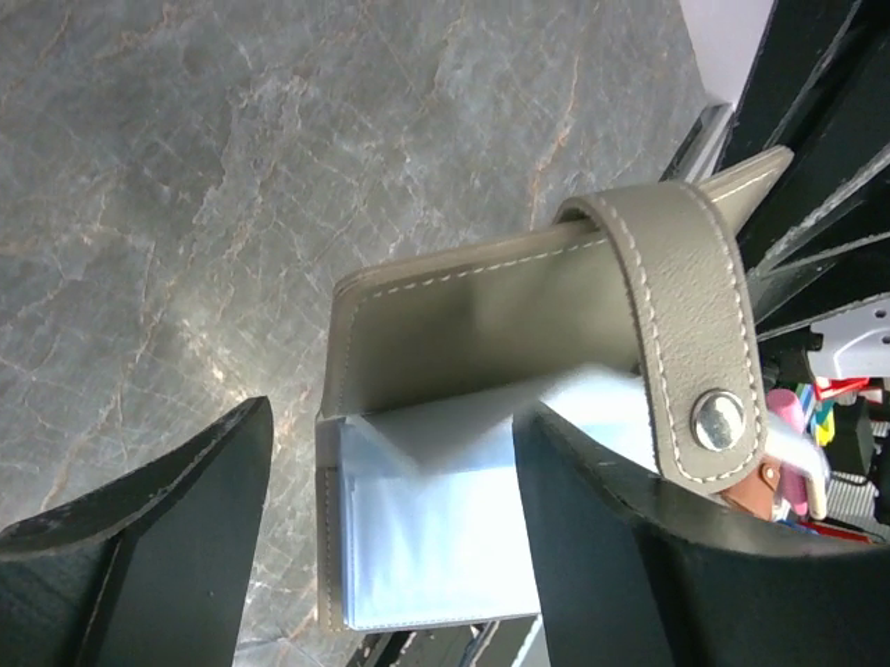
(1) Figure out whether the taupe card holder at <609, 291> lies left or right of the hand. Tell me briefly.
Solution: For alignment with the taupe card holder at <609, 291>, the direction of travel is right.
